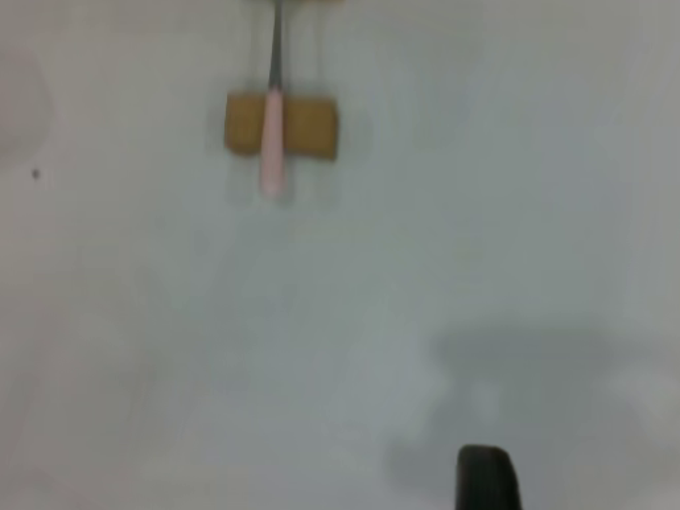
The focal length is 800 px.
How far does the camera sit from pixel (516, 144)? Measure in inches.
roughly 18.4 inches

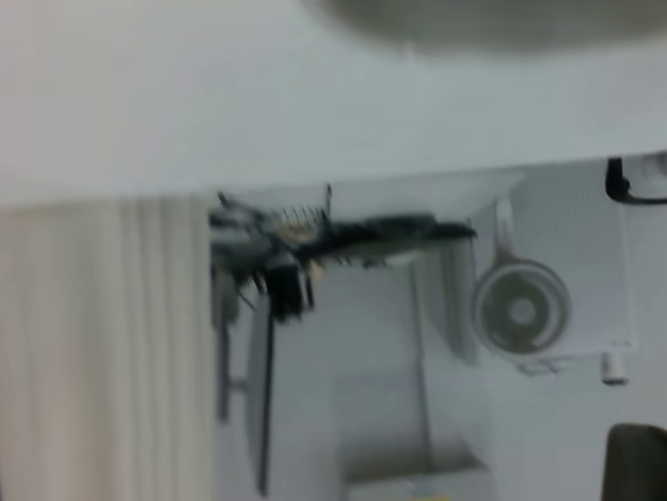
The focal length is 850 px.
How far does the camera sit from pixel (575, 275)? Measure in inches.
roughly 134.5 inches

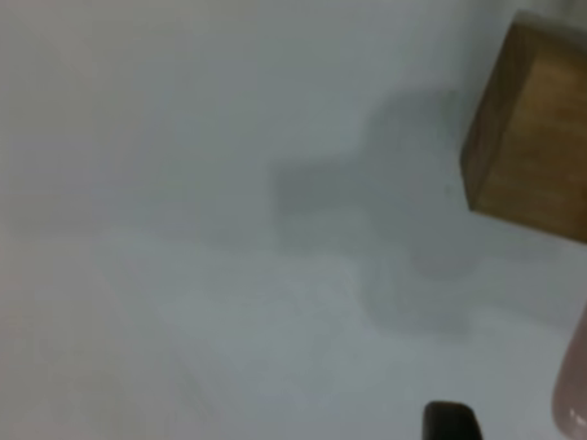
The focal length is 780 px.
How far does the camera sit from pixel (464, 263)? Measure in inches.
roughly 7.1 inches

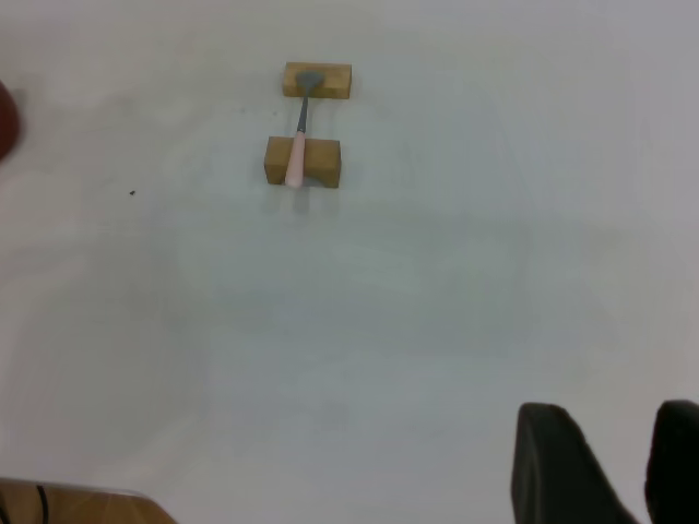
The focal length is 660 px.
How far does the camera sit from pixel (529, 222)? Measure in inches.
roughly 21.5 inches

